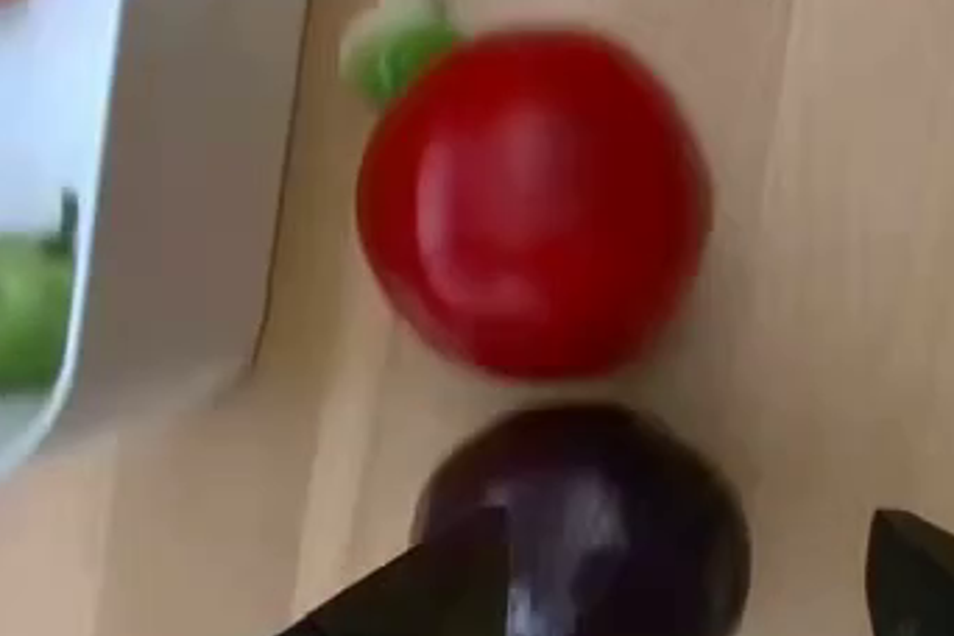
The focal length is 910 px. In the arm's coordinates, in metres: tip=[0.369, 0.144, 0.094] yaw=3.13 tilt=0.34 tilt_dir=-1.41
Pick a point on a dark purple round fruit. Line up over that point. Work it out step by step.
Dark purple round fruit: pixel (606, 559)
Spot straight below the gripper: (689, 481)
Offset right in the picture ≈ -0.016 m
Offset up in the picture ≈ -0.013 m
Picture right, in the arm's axes = (cos(yaw), sin(yaw)) = (cos(3.13), sin(3.13)) = (-1.000, 0.012)
Picture up, in the arm's axes = (-sin(yaw), cos(yaw)) = (-0.012, -1.000)
Move = offset right × picture right + offset up × picture up = -0.016 × (-1.000, 0.012) + (-0.013) × (-0.012, -1.000) = (0.016, 0.013) m
Goal = tip + move = (0.369, 0.144) + (0.016, 0.013) = (0.385, 0.157) m
Length of the move = √(0.016² + 0.013²) = 0.021 m
Lined up before moving (within 0.02 m)? 0.021 ≥ 0.02, so no
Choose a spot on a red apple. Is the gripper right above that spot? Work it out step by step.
Red apple: pixel (528, 205)
Spot straight below the gripper: (689, 481)
Offset right in the picture ≈ -0.028 m
Offset up in the picture ≈ 0.050 m
Picture right, in the arm's axes = (cos(yaw), sin(yaw)) = (cos(3.13), sin(3.13)) = (-1.000, 0.012)
Picture up, in the arm's axes = (-sin(yaw), cos(yaw)) = (-0.012, -1.000)
Move = offset right × picture right + offset up × picture up = -0.028 × (-1.000, 0.012) + 0.050 × (-0.012, -1.000) = (0.027, -0.050) m
Goal = tip + move = (0.369, 0.144) + (0.027, -0.050) = (0.396, 0.094) m
Length of the move = √(0.027² + (-0.050)²) = 0.057 m
Lined up (within 0.02 m)? 0.057 ≥ 0.02, so no
